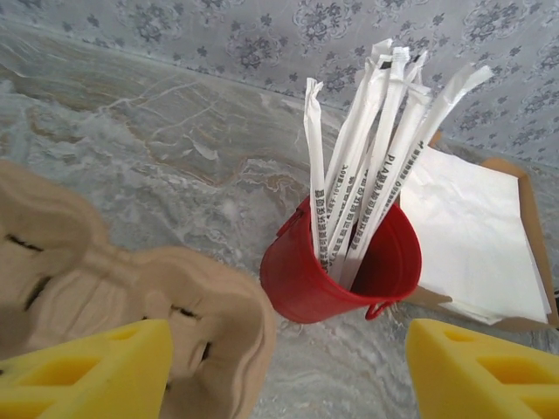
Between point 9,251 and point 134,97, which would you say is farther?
point 134,97

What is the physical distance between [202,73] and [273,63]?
8.8 cm

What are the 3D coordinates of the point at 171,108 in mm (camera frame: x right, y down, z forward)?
(-123, -111, 374)

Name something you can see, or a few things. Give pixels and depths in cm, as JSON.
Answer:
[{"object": "tan cardboard cup carrier", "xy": [132, 288], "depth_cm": 19.3}, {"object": "cardboard tray", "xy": [533, 212], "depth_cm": 44.5}]

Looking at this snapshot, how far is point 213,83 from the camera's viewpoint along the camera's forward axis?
410 mm

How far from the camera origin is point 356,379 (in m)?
0.324

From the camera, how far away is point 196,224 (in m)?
0.330

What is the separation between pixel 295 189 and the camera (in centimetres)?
38.7

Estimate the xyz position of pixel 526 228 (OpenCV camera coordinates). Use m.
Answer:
(0.316, 0.024, 0.442)

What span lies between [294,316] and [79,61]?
0.342 metres

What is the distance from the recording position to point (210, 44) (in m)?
0.391

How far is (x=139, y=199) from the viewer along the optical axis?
32.0cm

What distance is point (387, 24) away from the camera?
37.2 cm

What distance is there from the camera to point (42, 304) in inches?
6.79

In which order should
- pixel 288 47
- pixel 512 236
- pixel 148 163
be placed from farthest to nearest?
pixel 512 236, pixel 288 47, pixel 148 163

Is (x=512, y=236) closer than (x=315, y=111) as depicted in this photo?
No

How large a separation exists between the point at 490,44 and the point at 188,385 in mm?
466

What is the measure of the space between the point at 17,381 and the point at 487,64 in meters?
0.515
